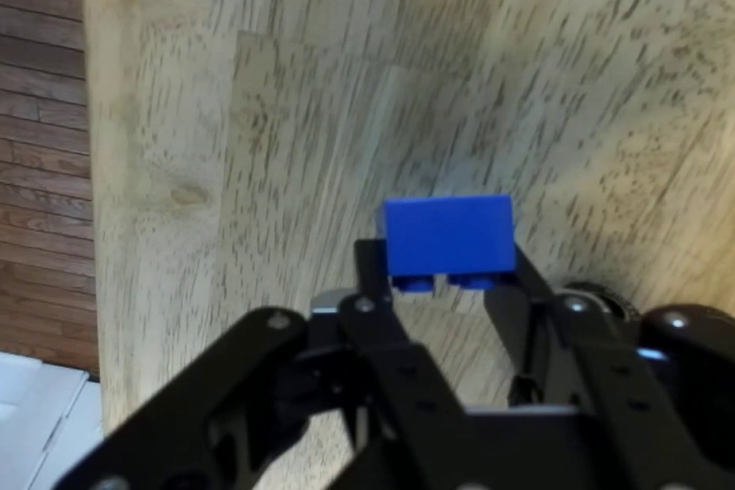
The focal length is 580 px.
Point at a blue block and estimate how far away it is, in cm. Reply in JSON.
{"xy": [446, 233], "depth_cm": 14.9}
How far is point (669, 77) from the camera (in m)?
0.15
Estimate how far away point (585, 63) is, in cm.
15.4
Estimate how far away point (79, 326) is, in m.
1.62
